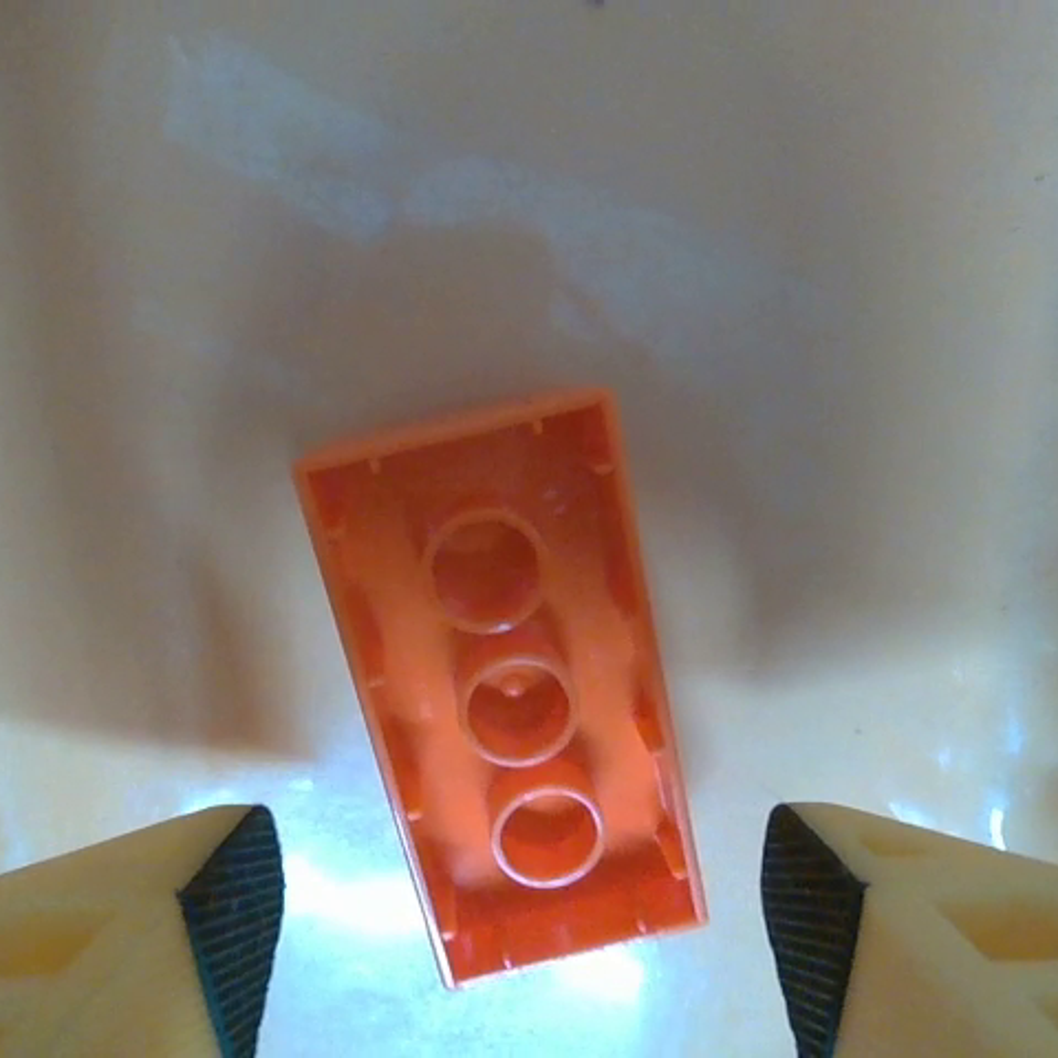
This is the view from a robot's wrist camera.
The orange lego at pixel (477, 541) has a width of 3.1 cm.
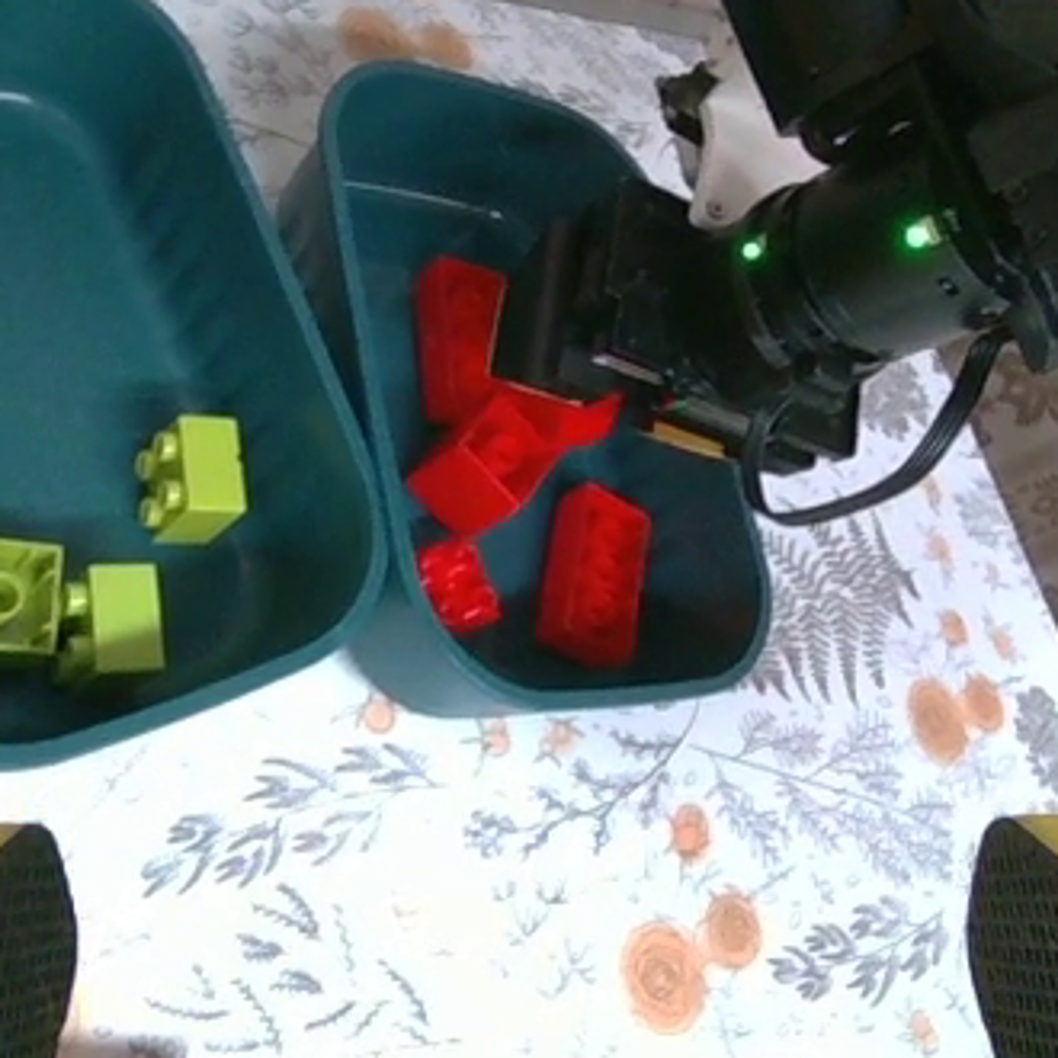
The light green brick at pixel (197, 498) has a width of 3.1 cm.
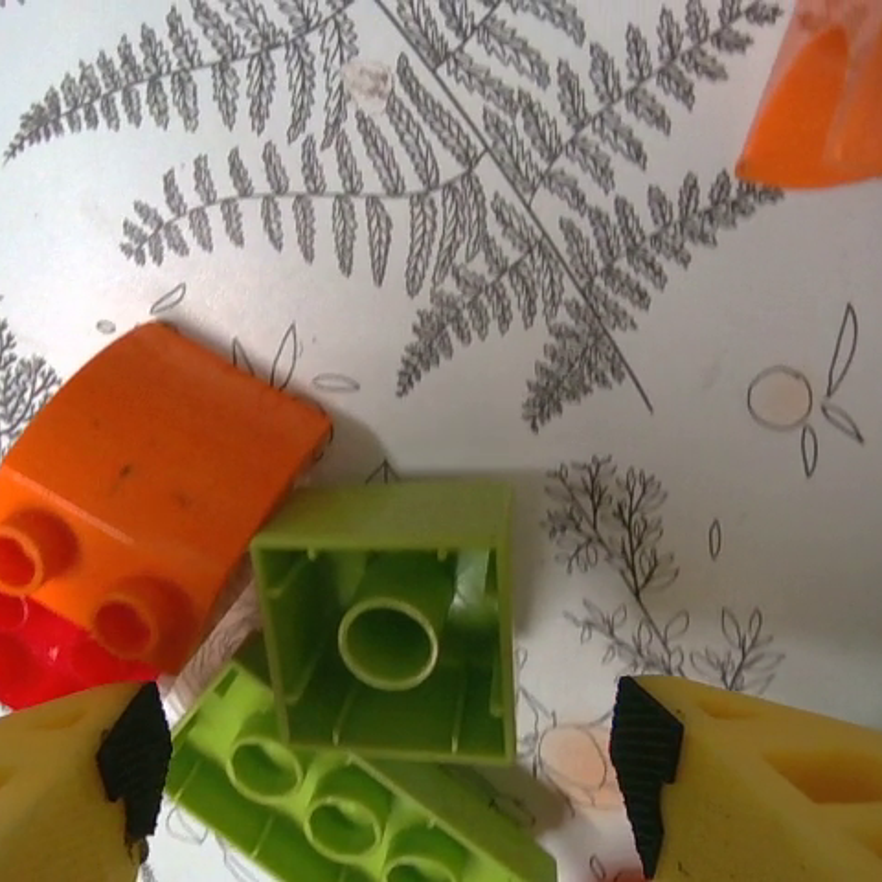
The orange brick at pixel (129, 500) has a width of 3.1 cm.
